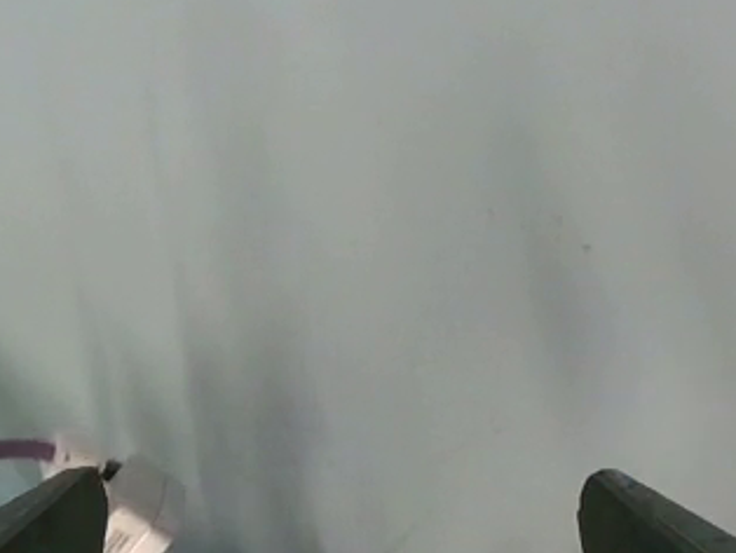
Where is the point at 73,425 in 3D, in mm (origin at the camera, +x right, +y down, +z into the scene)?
(-145, 72, 445)

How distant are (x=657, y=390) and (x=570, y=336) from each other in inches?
1.59

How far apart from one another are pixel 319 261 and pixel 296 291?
1.7 centimetres

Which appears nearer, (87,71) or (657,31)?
(657,31)

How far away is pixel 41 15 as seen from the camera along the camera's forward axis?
491mm

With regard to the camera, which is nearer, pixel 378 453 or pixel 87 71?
pixel 378 453

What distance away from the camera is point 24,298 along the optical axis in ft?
1.529

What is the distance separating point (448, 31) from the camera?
16.53 inches

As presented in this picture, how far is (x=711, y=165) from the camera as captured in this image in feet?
1.233

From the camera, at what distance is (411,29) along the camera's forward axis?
42.6 cm

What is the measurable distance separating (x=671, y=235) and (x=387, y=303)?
12.0 cm

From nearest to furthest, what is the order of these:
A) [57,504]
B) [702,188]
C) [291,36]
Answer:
[57,504] → [702,188] → [291,36]

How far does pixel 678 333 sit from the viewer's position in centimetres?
36.7

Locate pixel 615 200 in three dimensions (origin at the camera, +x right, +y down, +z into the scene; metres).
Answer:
(0.101, -0.031, 0.385)

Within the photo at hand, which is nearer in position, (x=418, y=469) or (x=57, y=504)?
(x=57, y=504)

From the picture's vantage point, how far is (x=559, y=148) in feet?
1.297

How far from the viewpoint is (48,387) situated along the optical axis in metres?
0.453

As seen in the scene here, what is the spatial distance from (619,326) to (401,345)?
0.300 feet

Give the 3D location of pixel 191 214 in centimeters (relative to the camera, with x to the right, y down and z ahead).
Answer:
(-8.5, -3.0, 44.2)

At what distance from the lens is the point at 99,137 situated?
18.35 inches

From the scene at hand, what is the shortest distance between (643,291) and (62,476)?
285 millimetres

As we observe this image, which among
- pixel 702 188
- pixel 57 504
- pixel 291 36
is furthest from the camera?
pixel 291 36

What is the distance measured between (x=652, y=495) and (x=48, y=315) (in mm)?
388
